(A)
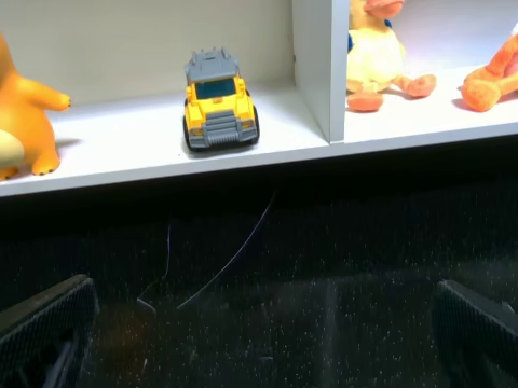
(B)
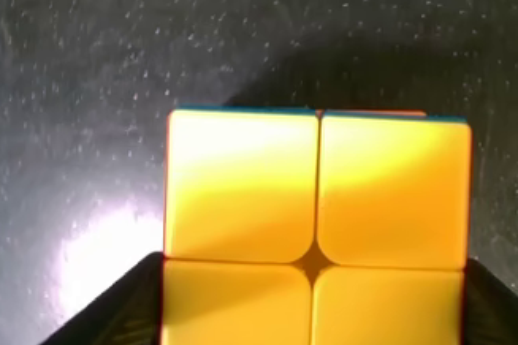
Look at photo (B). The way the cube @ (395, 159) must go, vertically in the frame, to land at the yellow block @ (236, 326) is down.
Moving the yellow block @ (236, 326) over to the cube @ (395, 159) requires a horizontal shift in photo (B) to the right.
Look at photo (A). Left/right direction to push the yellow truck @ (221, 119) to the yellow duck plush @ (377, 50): right.
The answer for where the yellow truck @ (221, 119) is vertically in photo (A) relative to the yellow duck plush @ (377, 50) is down.
